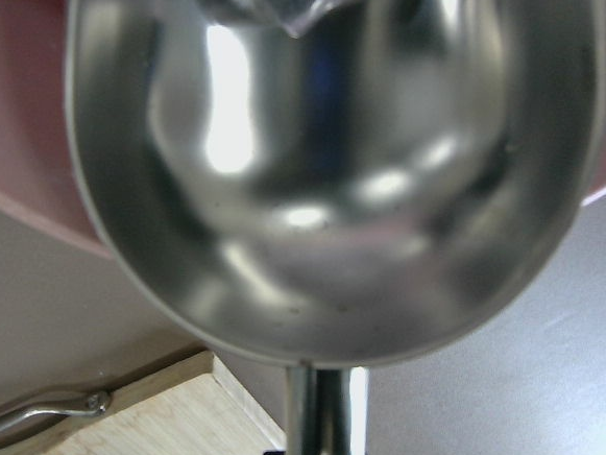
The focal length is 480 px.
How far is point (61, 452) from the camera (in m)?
0.257
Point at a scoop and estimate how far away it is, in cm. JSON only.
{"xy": [331, 198], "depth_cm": 11.1}
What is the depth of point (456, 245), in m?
0.102
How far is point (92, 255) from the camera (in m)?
0.216
